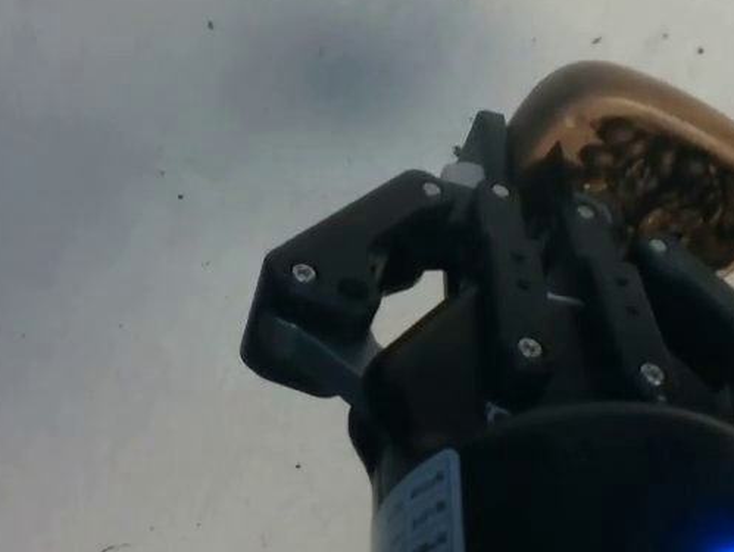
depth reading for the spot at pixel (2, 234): 376 mm.
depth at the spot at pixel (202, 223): 387 mm.
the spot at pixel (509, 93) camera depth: 375 mm.
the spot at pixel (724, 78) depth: 387 mm.
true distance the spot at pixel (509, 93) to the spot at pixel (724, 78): 96 mm.
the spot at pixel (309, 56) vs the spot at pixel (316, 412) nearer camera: The spot at pixel (309, 56).
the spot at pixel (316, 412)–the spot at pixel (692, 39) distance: 248 mm.
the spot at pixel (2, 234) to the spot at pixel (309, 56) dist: 147 mm.
